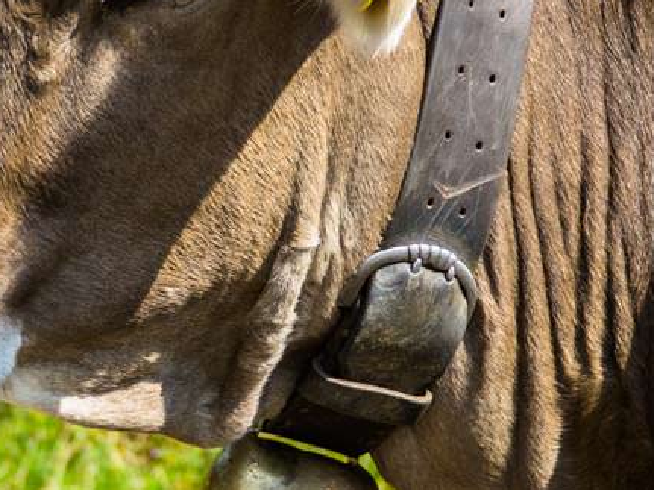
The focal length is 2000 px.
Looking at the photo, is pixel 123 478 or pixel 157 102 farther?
pixel 123 478

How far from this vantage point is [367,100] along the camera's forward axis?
9.37 ft

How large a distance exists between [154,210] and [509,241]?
54cm

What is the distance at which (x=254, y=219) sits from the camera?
2.85 m

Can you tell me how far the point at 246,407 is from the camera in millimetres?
2993

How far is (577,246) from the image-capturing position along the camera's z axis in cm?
302

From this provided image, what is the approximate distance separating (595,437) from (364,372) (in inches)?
14.1

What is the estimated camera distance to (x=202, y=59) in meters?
2.79

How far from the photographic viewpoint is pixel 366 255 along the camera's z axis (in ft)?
9.53

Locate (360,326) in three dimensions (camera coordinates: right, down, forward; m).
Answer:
(0.05, 0.12, 2.86)

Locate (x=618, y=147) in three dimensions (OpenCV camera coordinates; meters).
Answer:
(0.42, -0.14, 2.99)

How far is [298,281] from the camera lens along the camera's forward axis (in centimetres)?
290

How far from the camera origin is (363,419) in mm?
2984

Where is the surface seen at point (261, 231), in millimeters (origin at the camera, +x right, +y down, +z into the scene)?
(-93, -19, 2855)

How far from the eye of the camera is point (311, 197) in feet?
9.40

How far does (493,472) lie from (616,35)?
668 millimetres

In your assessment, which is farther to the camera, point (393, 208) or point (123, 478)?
point (123, 478)

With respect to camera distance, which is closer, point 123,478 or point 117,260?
point 117,260

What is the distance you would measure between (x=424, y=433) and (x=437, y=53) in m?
0.58

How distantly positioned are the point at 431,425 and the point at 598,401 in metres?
0.25

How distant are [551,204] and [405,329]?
317 mm
